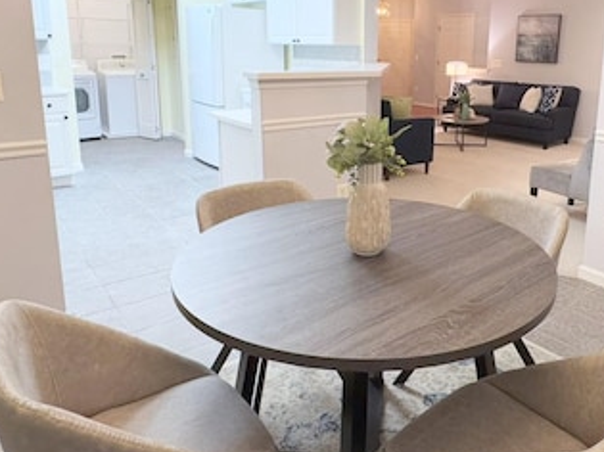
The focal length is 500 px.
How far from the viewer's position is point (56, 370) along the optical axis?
1.34 metres

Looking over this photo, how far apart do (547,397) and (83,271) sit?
272cm

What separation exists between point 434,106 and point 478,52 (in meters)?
1.57

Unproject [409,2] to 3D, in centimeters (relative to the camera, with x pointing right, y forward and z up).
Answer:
(230, 988, 478)

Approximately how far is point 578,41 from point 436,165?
316 centimetres

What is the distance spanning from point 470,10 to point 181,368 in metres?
9.04

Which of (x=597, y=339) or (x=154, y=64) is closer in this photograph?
(x=597, y=339)

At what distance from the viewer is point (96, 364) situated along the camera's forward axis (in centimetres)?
139

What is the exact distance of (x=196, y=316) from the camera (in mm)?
1206

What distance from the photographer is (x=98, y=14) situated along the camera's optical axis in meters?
7.56

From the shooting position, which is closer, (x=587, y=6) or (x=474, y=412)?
(x=474, y=412)

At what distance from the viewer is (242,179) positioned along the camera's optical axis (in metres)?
3.69

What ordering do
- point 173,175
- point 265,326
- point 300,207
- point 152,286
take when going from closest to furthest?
point 265,326, point 300,207, point 152,286, point 173,175

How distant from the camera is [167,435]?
1.29 m

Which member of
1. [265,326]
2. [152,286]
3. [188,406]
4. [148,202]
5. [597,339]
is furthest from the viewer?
[148,202]

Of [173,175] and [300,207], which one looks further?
[173,175]

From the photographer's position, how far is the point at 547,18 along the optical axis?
6576 mm

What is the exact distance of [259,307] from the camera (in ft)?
4.00

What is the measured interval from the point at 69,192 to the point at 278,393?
354 cm

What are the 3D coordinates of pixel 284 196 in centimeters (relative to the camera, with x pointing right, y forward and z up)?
(-5, 213, 14)

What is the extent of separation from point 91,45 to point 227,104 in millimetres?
3529

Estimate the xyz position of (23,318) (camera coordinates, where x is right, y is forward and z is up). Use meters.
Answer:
(-0.60, 1.29, -0.19)

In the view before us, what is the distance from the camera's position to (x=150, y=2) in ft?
23.0
